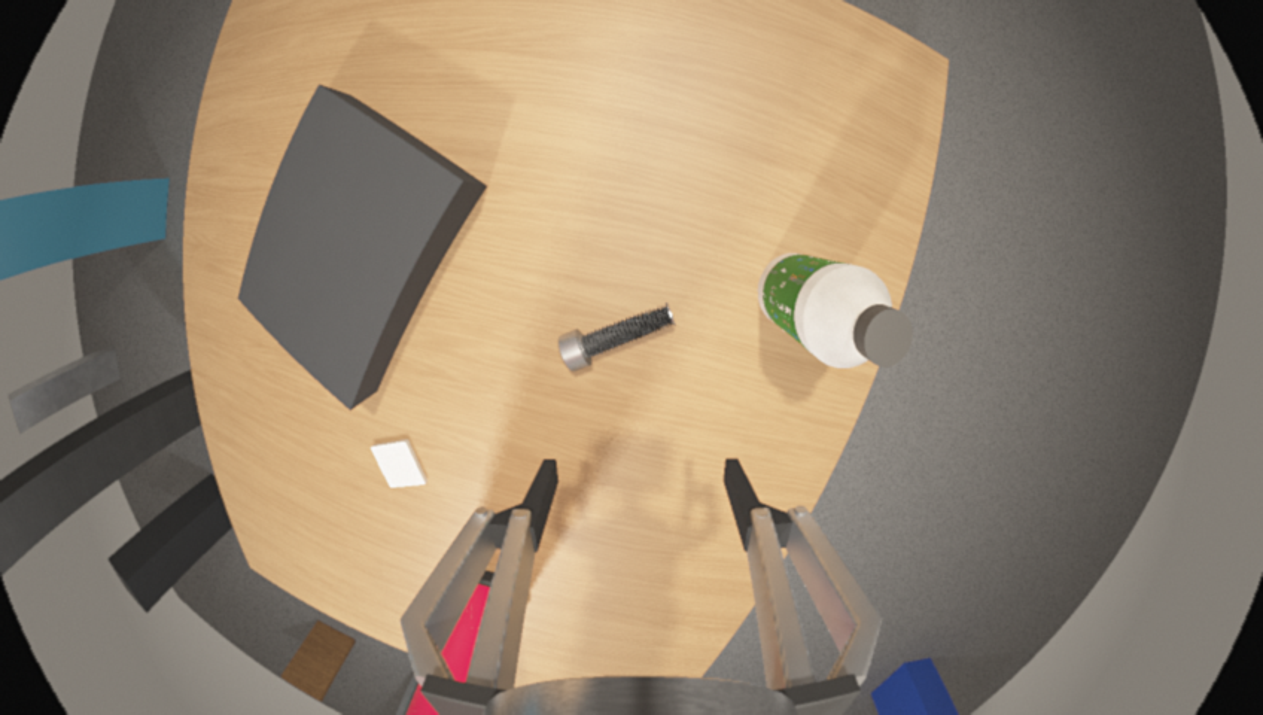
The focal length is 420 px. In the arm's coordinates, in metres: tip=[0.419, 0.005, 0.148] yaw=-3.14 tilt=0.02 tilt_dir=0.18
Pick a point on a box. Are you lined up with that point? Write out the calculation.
Box: pixel (352, 240)
Going straight down, the gripper lands at: (643, 356)
Gap right in the image ~ -0.226 m
Gap up in the image ~ 0.112 m
Image right, in the arm's axes = (cos(yaw), sin(yaw)) = (cos(-3.14), sin(-3.14)) = (-1.000, -0.002)
Image up, in the arm's axes = (-sin(yaw), cos(yaw)) = (0.002, -1.000)
Move = gap right * image right + gap up * image up = -0.226 * (-1.000, -0.002) + 0.112 * (0.002, -1.000) = (0.226, -0.112) m
Target = tip + move = (0.419, 0.005) + (0.226, -0.112) = (0.645, -0.107) m
Distance to move = sqrt(0.226**2 + (-0.112)**2) = 0.252 m
Lined up (within 0.02 m)? 0.252 >= 0.02, so no
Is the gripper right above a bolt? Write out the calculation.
Bolt: pixel (609, 337)
Going straight down, the gripper lands at: (643, 356)
Gap right in the image ~ -0.024 m
Gap up in the image ~ 0.023 m
Image right, in the arm's axes = (cos(yaw), sin(yaw)) = (cos(-3.14), sin(-3.14)) = (-1.000, -0.002)
Image up, in the arm's axes = (-sin(yaw), cos(yaw)) = (0.002, -1.000)
Move = gap right * image right + gap up * image up = -0.024 * (-1.000, -0.002) + 0.023 * (0.002, -1.000) = (0.024, -0.023) m
Target = tip + move = (0.419, 0.005) + (0.024, -0.023) = (0.443, -0.018) m
Distance to move = sqrt(0.024**2 + (-0.023)**2) = 0.033 m
Lined up (within 0.02 m)? 0.033 >= 0.02, so no
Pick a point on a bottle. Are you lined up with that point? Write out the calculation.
Bottle: pixel (834, 310)
Going straight down, the gripper lands at: (643, 356)
Gap right in the image ~ 0.104 m
Gap up in the image ~ 0.064 m
Image right, in the arm's axes = (cos(yaw), sin(yaw)) = (cos(-3.14), sin(-3.14)) = (-1.000, -0.002)
Image up, in the arm's axes = (-sin(yaw), cos(yaw)) = (0.002, -1.000)
Move = gap right * image right + gap up * image up = 0.104 * (-1.000, -0.002) + 0.064 * (0.002, -1.000) = (-0.104, -0.064) m
Target = tip + move = (0.419, 0.005) + (-0.104, -0.064) = (0.315, -0.059) m
Distance to move = sqrt((-0.104)**2 + (-0.064)**2) = 0.122 m
Lined up (within 0.02 m)? 0.122 >= 0.02, so no
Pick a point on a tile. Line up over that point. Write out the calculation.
Tile: pixel (399, 464)
Going straight down, the gripper lands at: (643, 356)
Gap right in the image ~ -0.252 m
Gap up in the image ~ -0.115 m
Image right, in the arm's axes = (cos(yaw), sin(yaw)) = (cos(-3.14), sin(-3.14)) = (-1.000, -0.002)
Image up, in the arm's axes = (-sin(yaw), cos(yaw)) = (0.002, -1.000)
Move = gap right * image right + gap up * image up = -0.252 * (-1.000, -0.002) + (-0.115) * (0.002, -1.000) = (0.252, 0.116) m
Target = tip + move = (0.419, 0.005) + (0.252, 0.116) = (0.671, 0.121) m
Distance to move = sqrt(0.252**2 + 0.116**2) = 0.277 m
Lined up before the move (within 0.02 m)? 0.277 >= 0.02, so no
